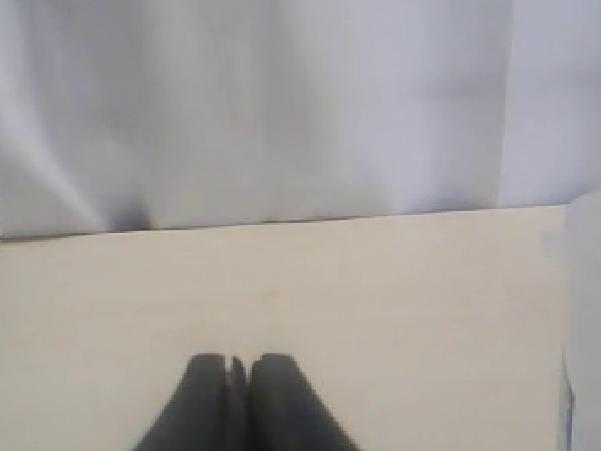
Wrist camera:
[request] I'd like to know which is nearer the camera: point [387, 211] or point [557, 396]. Tell me briefly.
[reply] Between point [387, 211] and point [557, 396], the lens is nearest to point [557, 396].
[request] From where this photo was taken, how far away is point [331, 41] (cm)? Tell me briefly.
[reply] The camera is separated from point [331, 41] by 64.8 cm.
[request] How far back from the lens is point [362, 135] (cm)? Tell me briefly.
[reply] The distance from the camera to point [362, 135] is 68.7 cm.
[request] Estimate the distance that separates point [385, 132] and point [387, 211]. In cm, please. Tell me briefly.
[reply] The real-world distance between point [385, 132] and point [387, 211] is approximately 7.4 cm.
[request] distance camera point [586, 350]
In cm, please. Tell me briefly.
[reply] Point [586, 350] has a depth from the camera of 29.1 cm.
[request] the depth at point [385, 132] (cm)? Tell me briefly.
[reply] Point [385, 132] appears at a camera distance of 68.6 cm.
[request] Report the depth value at point [326, 142]. In cm, please. Tell me briefly.
[reply] Point [326, 142] sits 68.9 cm from the camera.
